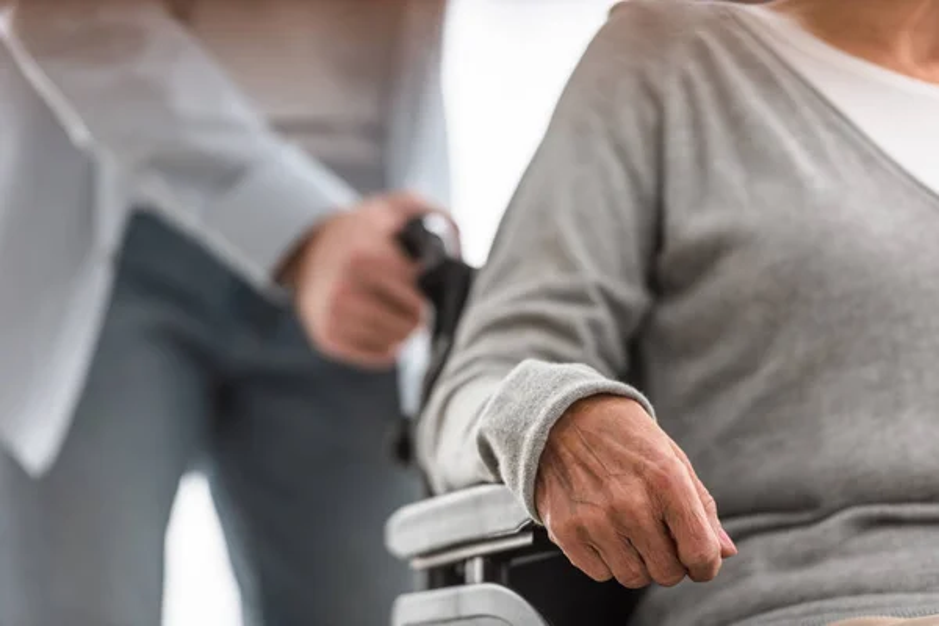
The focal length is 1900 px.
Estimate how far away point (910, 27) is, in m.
1.398
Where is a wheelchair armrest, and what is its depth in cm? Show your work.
Pixel: (459, 526)
Opposite edges: (385, 539), (528, 515)
Size in the image = √((528 − 385)² + (539 − 515)²) = 145 px
Physical size ≈ 9.7 cm
Distance = focal length × physical size / size in the image = 1900 × 9.7 / 145 = 127.1 cm
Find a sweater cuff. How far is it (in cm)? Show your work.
Pixel: (537, 418)
Opposite edges: (489, 467), (587, 366)
Size in the image = √((587 − 489)² + (467 − 366)²) = 141 px
Physical size ≈ 8.4 cm
Distance = focal length × physical size / size in the image = 1900 × 8.4 / 141 = 113.2 cm
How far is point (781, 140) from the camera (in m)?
1.370
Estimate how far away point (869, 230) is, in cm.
131.3
